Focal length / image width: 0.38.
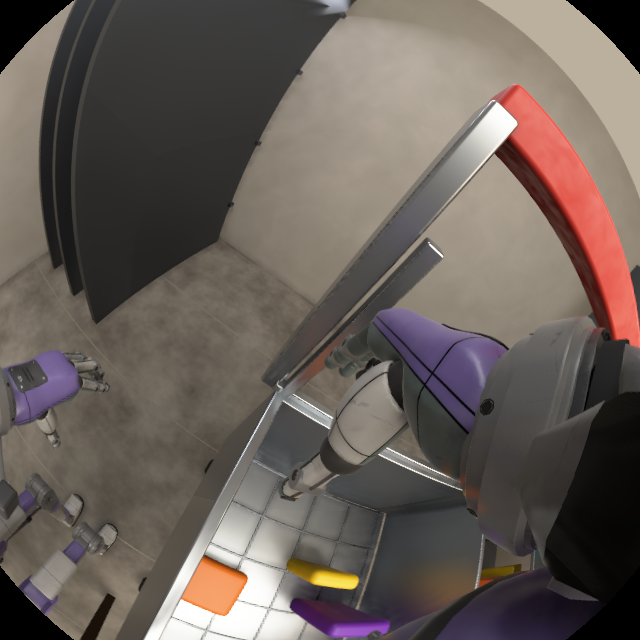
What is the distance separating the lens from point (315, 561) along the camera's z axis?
19.40 inches

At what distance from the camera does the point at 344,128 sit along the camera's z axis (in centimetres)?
123.4

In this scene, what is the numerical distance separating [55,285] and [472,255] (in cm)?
287.8

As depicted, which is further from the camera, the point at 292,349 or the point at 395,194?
the point at 395,194

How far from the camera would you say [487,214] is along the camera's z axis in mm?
1254

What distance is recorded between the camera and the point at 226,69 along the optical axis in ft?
2.030

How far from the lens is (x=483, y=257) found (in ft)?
4.690

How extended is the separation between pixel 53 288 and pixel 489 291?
3.102 metres

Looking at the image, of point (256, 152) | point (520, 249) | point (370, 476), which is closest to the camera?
point (370, 476)

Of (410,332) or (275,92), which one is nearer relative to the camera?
(410,332)

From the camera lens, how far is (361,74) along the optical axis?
0.960 meters

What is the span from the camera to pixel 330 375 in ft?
5.733

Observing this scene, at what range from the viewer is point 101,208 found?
2.109ft

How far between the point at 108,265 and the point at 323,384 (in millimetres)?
1532

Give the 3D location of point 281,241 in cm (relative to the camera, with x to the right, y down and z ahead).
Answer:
(-31.1, -63.3, 187.8)

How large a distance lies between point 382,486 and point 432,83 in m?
1.982

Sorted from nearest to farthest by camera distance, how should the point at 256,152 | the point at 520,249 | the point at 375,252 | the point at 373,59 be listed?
the point at 375,252
the point at 373,59
the point at 520,249
the point at 256,152

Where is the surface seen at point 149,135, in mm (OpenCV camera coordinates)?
(-697, -754, 613)

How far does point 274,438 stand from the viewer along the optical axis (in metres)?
0.483

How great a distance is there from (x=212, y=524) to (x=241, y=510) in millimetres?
442

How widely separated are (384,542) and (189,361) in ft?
4.289

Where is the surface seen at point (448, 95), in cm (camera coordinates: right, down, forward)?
(78.9, -137.8, 88.3)

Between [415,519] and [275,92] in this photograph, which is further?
[275,92]
